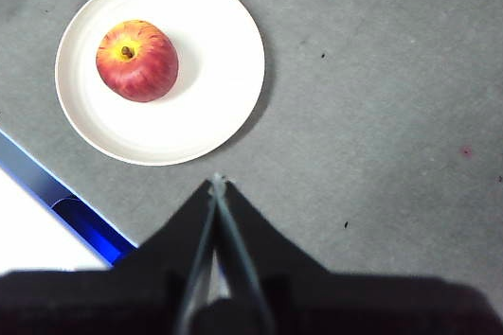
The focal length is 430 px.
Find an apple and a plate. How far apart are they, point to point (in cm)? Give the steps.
Apple: at (136, 60), depth ≈ 36.8 cm
Plate: at (210, 29), depth ≈ 44.0 cm
Gap in the image plane ≈ 7.3 cm
Depth gap = 44.0 − 36.8 = 7.2 cm
Total distance = √(gap in the image plane² + depth gap²) = √(7.3² + 7.2²) = 10.3 cm
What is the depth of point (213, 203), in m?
0.109
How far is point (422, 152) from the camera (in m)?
0.401
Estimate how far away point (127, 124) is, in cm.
41.2
